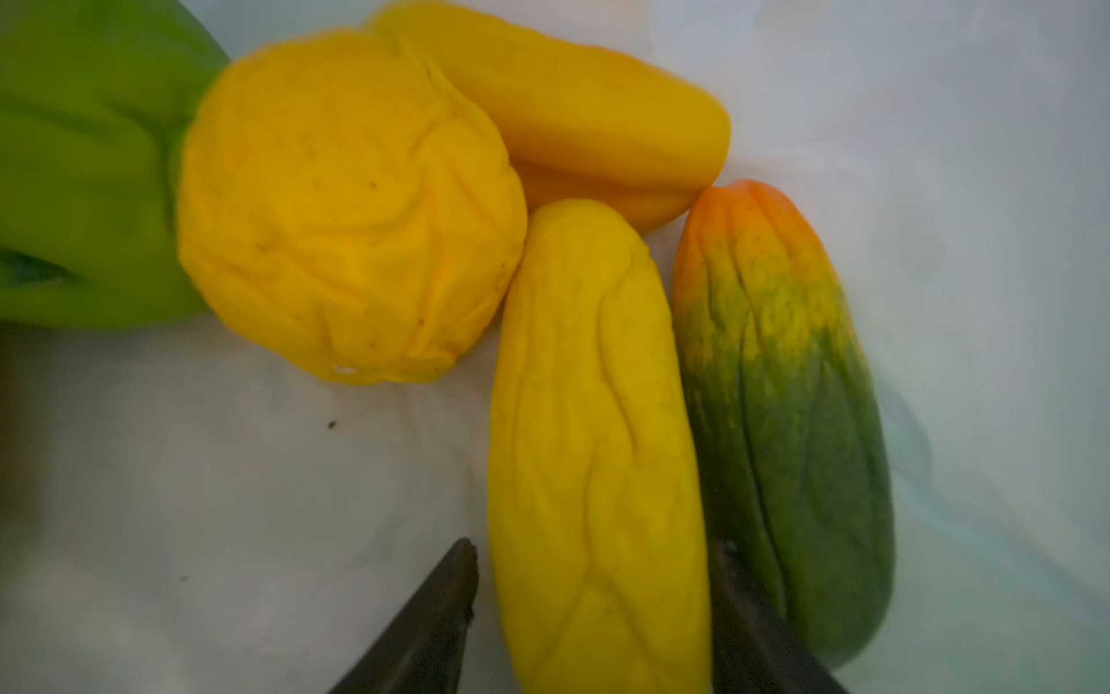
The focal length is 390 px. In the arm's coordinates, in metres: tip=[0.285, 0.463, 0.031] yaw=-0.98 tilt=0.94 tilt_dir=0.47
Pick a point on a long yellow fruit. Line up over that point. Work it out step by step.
Long yellow fruit: at (594, 421)
Spot straight below the gripper: (581, 556)
Offset right in the image ≈ -0.003 m
Offset up in the image ≈ 0.022 m
Image right, in the arm's axes = (cos(yaw), sin(yaw)) = (cos(-0.98), sin(-0.98)) = (0.557, -0.830)
Image up, in the arm's axes = (-sin(yaw), cos(yaw)) = (0.830, 0.557)
Move = offset right × image right + offset up × image up = -0.003 × (0.557, -0.830) + 0.022 × (0.830, 0.557) = (0.017, 0.015) m
Goal = tip + move = (0.285, 0.463) + (0.017, 0.015) = (0.302, 0.478) m
Length of the move = √(0.017² + 0.015²) = 0.023 m
Lined up before moving (within 0.02 m)? 0.023 ≥ 0.02, so no
